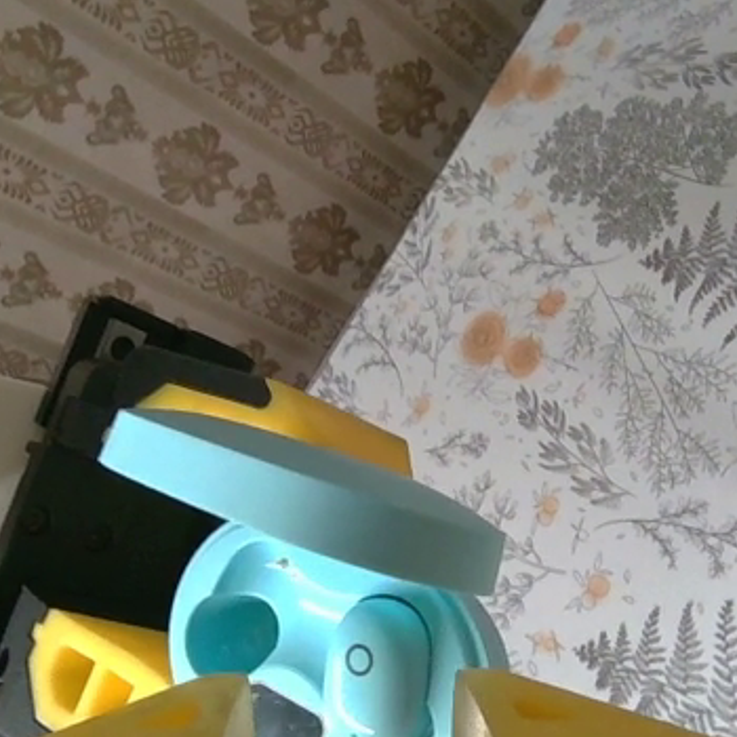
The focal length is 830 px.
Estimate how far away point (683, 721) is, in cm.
39.4
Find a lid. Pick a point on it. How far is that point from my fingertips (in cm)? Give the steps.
Where the fingertips would meet: pixel (353, 708), depth ≈ 9.3 cm
Lid: pixel (325, 502), depth ≈ 8.9 cm
Ahead = object depth - fingertip depth = 8.9 - 9.3 = -0.4 cm
Right of the fingertips ≈ -0.3 cm
Down from the fingertips ≈ -2.4 cm
Total distance = √(ahead² + right² + down²) = √((-0.4)² + (-0.3)² + (-2.4)²) = 2.5 cm
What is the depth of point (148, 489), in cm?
18.6
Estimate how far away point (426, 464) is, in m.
0.58
